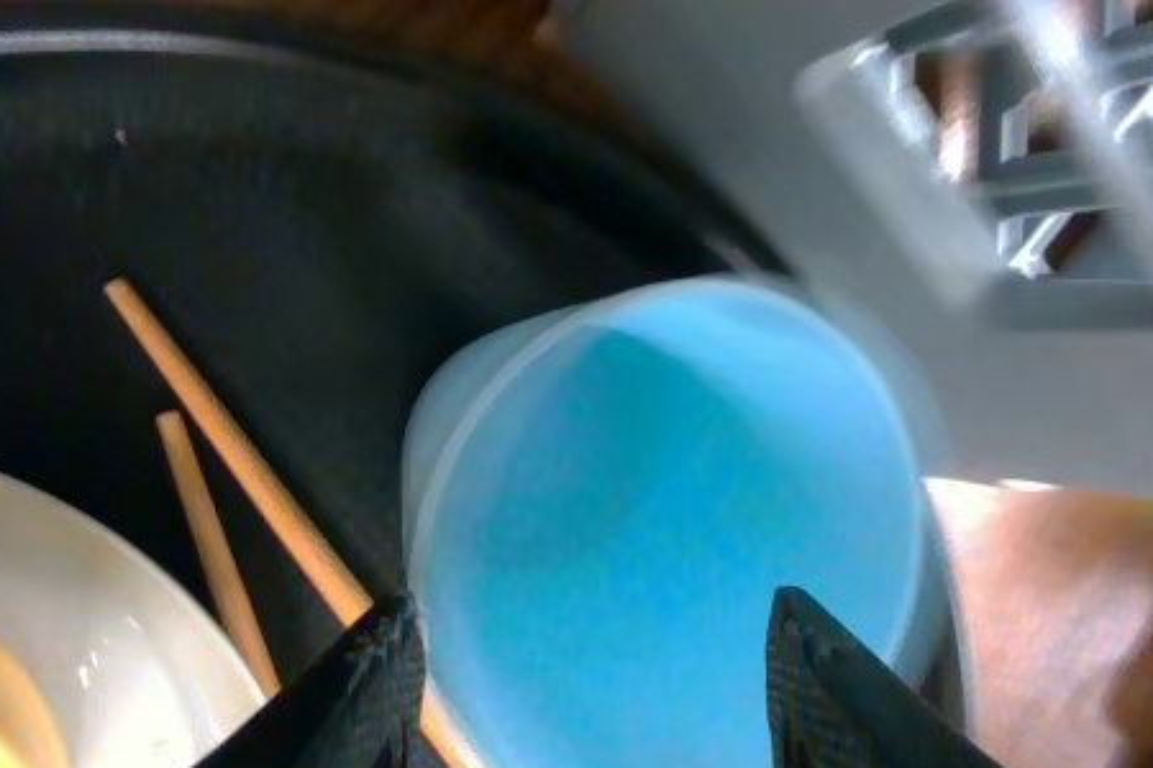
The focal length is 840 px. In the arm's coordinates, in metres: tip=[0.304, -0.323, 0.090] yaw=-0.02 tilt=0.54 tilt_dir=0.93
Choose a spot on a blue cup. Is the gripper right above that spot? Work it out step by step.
Blue cup: pixel (613, 615)
Where the gripper would land: (452, 477)
Offset right in the picture ≈ 0.021 m
Offset up in the picture ≈ -0.018 m
Picture right, in the arm's axes = (cos(yaw), sin(yaw)) = (cos(-0.02), sin(-0.02)) = (1.000, -0.020)
Picture up, in the arm's axes = (-sin(yaw), cos(yaw)) = (0.020, 1.000)
Move = offset right * picture right + offset up * picture up = 0.021 * (1.000, -0.020) + (-0.018) * (0.020, 1.000) = (0.021, -0.018) m
New position = tip + move = (0.304, -0.323) + (0.021, -0.018) = (0.325, -0.341) m
Length of the move = sqrt(0.021^2 + (-0.018)^2) = 0.028 m
Lined up (within 0.02 m)? 0.028 >= 0.02, so no
